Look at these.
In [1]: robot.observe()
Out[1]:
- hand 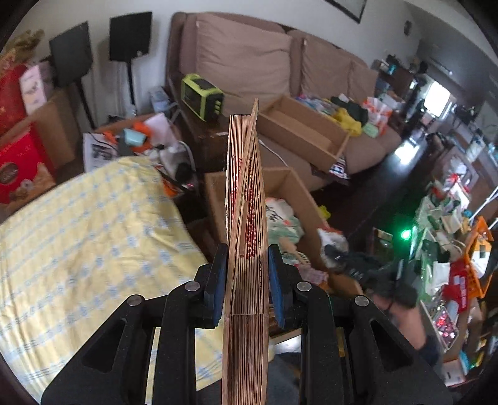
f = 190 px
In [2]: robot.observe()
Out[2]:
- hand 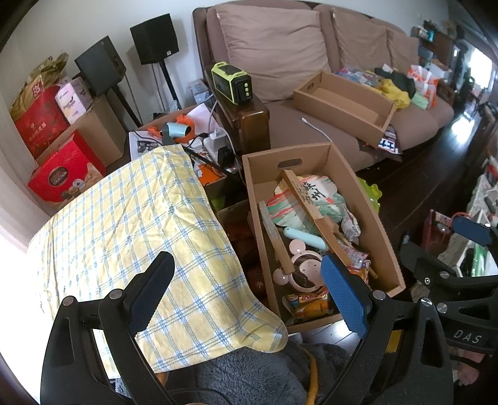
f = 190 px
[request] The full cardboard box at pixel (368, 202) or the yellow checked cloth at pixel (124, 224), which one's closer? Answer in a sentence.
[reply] The yellow checked cloth is closer to the camera.
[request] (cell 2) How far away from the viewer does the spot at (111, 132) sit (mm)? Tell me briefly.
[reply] 618 millimetres or so.
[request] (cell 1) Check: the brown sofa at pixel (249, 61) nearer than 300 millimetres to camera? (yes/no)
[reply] no
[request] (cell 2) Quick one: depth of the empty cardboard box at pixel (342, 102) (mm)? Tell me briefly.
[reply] Estimated at 675 millimetres.
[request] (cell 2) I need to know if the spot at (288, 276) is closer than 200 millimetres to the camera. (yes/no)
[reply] no
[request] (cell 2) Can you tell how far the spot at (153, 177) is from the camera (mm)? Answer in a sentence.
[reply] The camera is 324 millimetres from the spot at (153, 177).
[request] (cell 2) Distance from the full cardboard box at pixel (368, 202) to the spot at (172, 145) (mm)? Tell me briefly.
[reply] Roughly 433 millimetres.
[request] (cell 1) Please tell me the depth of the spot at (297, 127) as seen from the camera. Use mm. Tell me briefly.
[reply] 823 millimetres or so.
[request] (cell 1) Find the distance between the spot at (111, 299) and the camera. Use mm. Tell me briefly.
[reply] Somewhere near 173 millimetres.
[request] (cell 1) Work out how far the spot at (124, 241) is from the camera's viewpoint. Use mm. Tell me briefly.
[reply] 224 millimetres, roughly.
